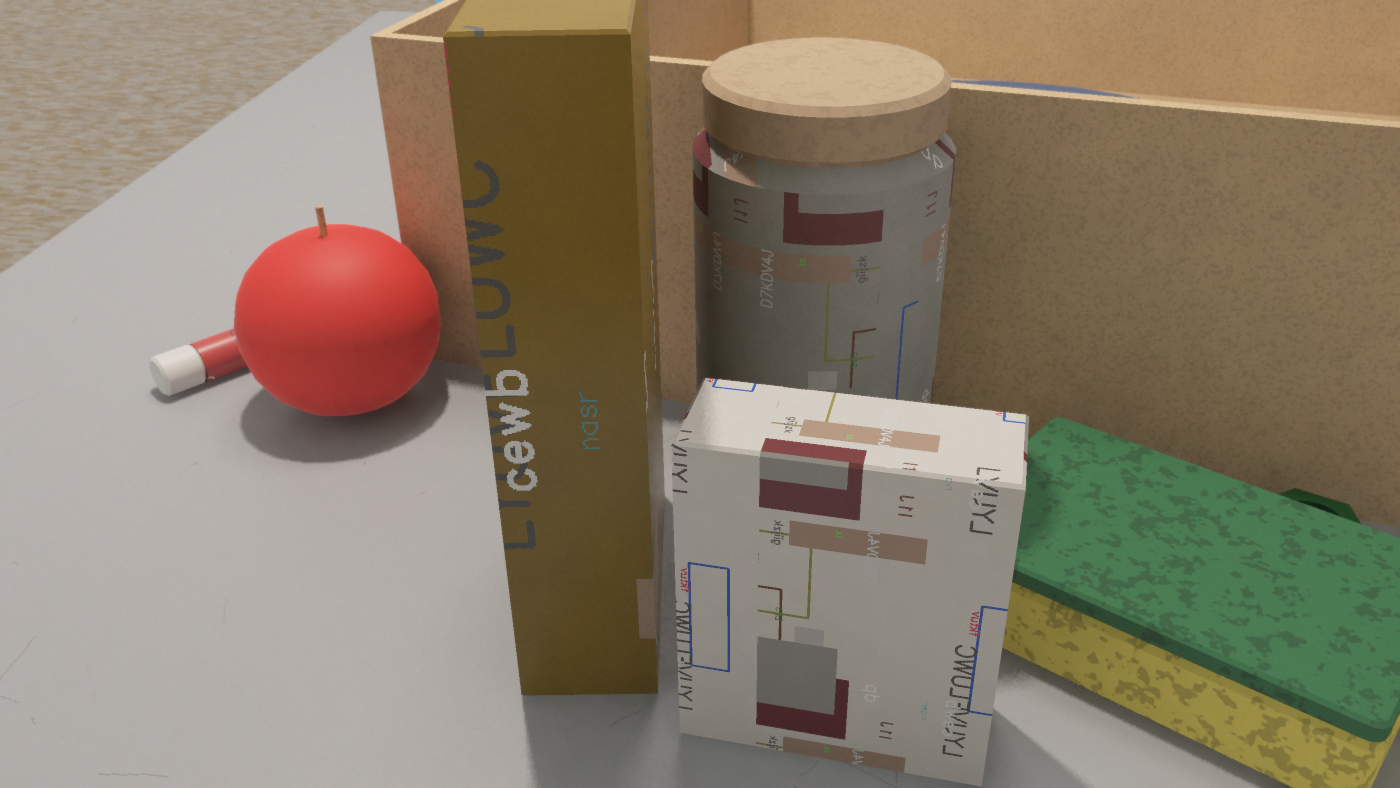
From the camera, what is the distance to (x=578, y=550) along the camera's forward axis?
0.292 metres

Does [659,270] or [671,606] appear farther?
[659,270]

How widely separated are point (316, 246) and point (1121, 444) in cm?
25.8

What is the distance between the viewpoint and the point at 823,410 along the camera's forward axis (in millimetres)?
270

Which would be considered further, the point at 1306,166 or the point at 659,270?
the point at 659,270

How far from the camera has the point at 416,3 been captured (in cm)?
441.4

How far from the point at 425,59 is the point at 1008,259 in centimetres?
19.6

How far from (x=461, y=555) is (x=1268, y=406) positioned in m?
0.241

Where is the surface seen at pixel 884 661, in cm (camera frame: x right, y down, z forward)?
(4.1, 5.9, 27.7)

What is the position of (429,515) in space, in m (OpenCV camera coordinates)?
(-0.083, 0.037, 0.383)

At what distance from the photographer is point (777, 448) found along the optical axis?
0.846ft

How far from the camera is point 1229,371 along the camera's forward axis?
366mm

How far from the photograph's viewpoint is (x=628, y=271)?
0.837 feet

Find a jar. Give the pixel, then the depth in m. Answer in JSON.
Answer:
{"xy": [822, 217], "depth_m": 0.300}

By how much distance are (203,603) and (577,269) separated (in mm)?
170

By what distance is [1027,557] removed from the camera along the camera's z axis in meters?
0.315

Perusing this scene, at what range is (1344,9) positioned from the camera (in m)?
0.660

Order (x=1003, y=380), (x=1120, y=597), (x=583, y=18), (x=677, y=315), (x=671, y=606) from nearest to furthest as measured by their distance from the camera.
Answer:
(x=583, y=18) < (x=1120, y=597) < (x=671, y=606) < (x=1003, y=380) < (x=677, y=315)
